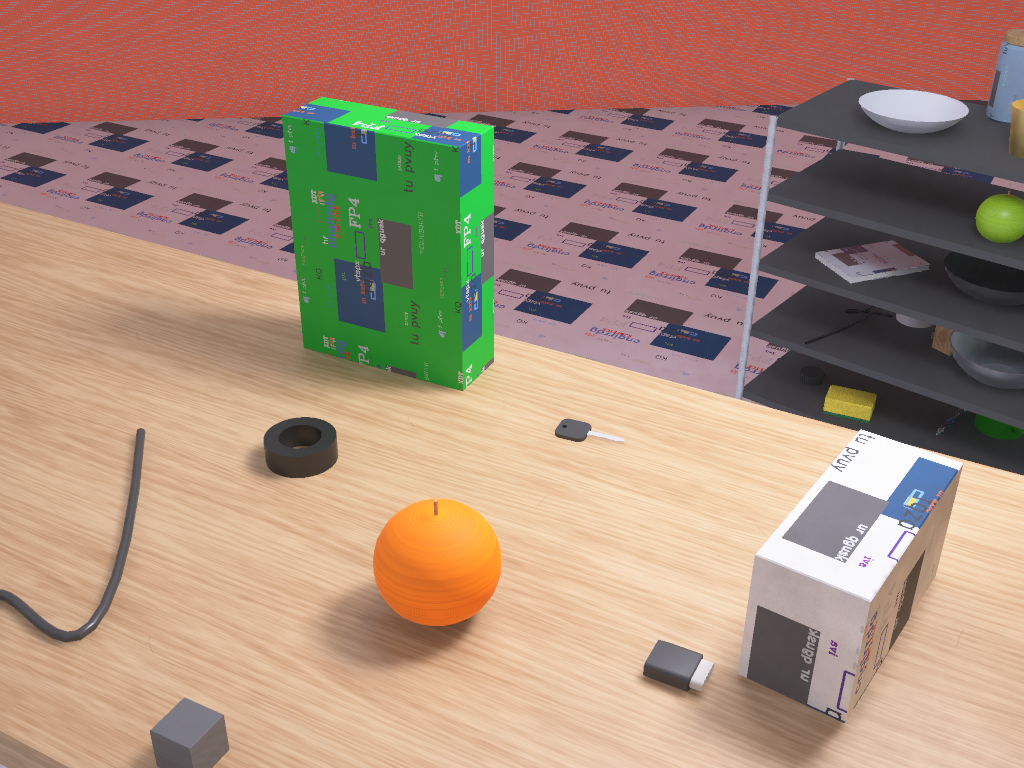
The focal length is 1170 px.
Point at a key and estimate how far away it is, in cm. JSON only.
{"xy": [581, 432], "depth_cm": 91.3}
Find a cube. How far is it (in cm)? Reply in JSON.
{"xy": [189, 737], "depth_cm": 61.4}
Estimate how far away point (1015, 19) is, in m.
4.388
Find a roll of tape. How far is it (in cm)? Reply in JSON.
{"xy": [305, 457], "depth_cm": 85.5}
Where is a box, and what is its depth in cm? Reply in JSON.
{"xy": [847, 572], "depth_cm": 63.5}
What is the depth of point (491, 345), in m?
0.999
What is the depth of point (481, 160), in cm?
90.0
